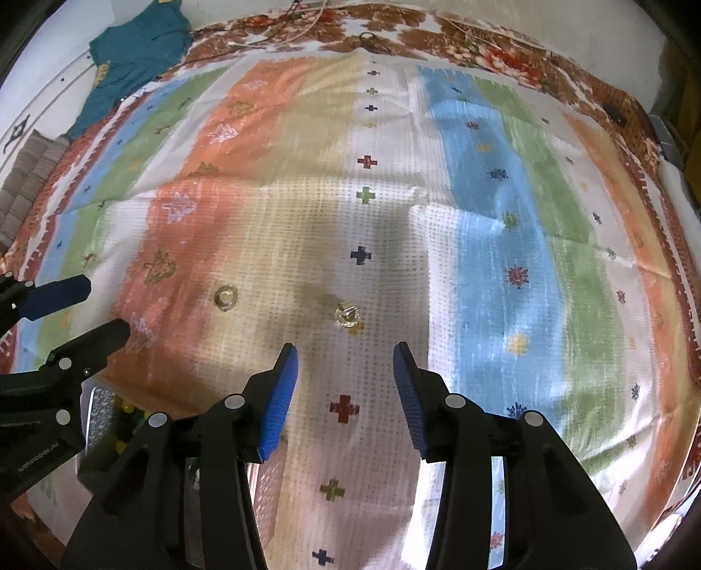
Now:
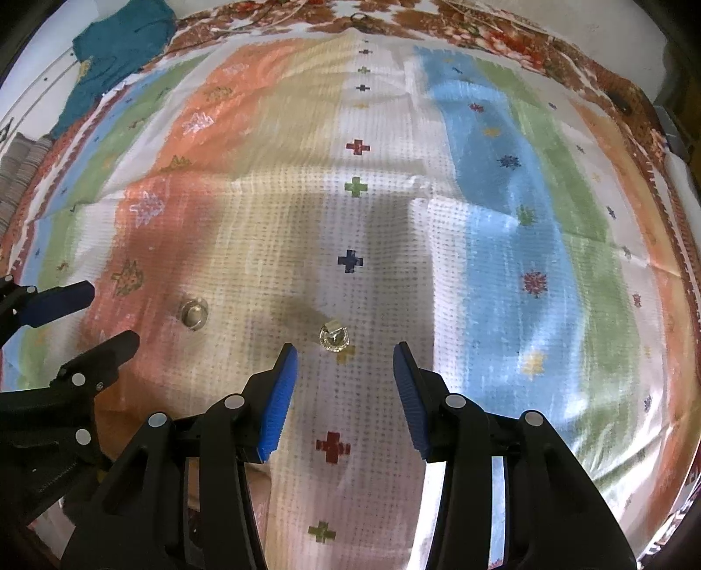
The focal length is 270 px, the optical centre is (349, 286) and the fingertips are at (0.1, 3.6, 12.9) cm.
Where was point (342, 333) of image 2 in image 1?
[354, 311]
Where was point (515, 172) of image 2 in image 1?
[502, 183]
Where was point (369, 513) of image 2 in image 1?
[375, 469]
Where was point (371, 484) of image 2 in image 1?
[377, 442]
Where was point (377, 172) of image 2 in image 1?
[384, 183]
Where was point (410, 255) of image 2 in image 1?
[410, 250]
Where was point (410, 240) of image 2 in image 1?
[410, 238]
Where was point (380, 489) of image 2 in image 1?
[385, 446]
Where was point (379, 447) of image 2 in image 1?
[384, 407]
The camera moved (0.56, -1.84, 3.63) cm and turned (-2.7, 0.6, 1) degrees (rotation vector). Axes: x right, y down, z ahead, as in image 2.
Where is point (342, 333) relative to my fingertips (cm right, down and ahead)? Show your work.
Same point in image 1: (354, 311)
Lens distortion: small
Without the rotation = (354, 311) rotated by (2.7, -0.6, -1) degrees = (351, 298)
Disparity in y = 298 − 333 = -35 px
Pixels from centre = 298 − 286 = 12 px
Depth = (focal length × move down − pixels from centre × move ahead) ÷ disparity = (270 × (-1.84) − 12 × 3.63) ÷ (-35) = (-496.8 − 43.56) ÷ (-35) = -540.36 ÷ (-35) = 15.4 cm
Right of the camera = (x − centre x) × depth ÷ focal length = (342 − 349) × 15.4 ÷ 270 = -0.4 cm
Down from the camera = (y − centre y) × depth ÷ focal length = (333 − 286) × 15.4 ÷ 270 = 2.7 cm
Offset = (right, down, depth) − fingertips = (-0.4, 2.7, 15.4) − (0.1, 3.6, 12.9) = (-0.5, -0.9, 2.5) cm
Would the fingertips close on that exact spot? no
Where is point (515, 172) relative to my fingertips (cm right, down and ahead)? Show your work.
Same point in image 1: (502, 183)
Lens distortion: too large to triangulate
Depth by eye ≈ 19.7 cm
Right of the camera ≈ 15.1 cm
Down from the camera ≈ -10.4 cm
Offset = (right, down, depth) − fingertips = (15.1, -10.4, 19.7) − (0.1, 3.6, 12.9) = (15.0, -14.0, 6.8) cm
Would the fingertips close on that exact spot? no
